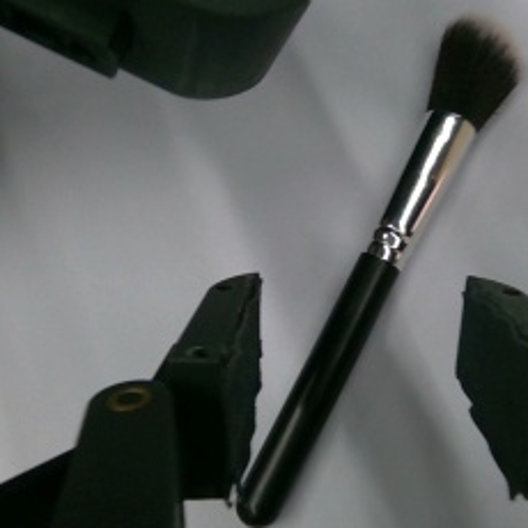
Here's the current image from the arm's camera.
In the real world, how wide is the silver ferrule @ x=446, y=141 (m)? about 0.013 m
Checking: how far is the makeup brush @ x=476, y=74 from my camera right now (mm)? about 150 mm
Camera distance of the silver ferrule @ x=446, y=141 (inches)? about 5.8 in
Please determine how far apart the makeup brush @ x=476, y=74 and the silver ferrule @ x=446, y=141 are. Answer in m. about 0.024 m
